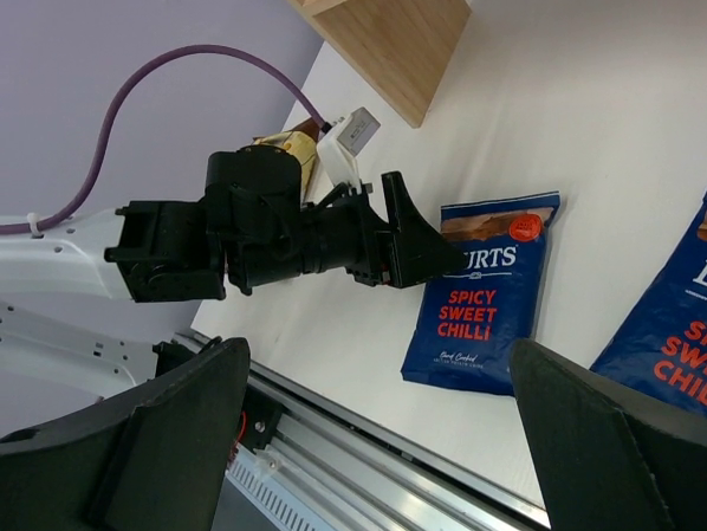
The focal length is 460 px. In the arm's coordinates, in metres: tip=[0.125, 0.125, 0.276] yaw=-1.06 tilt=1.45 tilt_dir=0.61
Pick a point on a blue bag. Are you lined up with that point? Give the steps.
Blue bag: at (477, 309)
Going straight down, the gripper lands at: (628, 463)
Error right in the image ≈ -0.088 m
Error up in the image ≈ 0.143 m
Image right, in the arm's axes = (cos(yaw), sin(yaw)) = (cos(-1.06), sin(-1.06)) = (0.489, -0.872)
Image up, in the arm's axes = (-sin(yaw), cos(yaw)) = (0.872, 0.489)
Move = error right × image right + error up × image up = -0.088 × (0.489, -0.872) + 0.143 × (0.872, 0.489) = (0.082, 0.147) m
Goal = tip + move = (0.125, 0.125) + (0.082, 0.147) = (0.207, 0.272) m
Distance to move = √(0.082² + 0.147²) = 0.168 m
Lined up (within 0.02 m)? 0.168 ≥ 0.02, so no
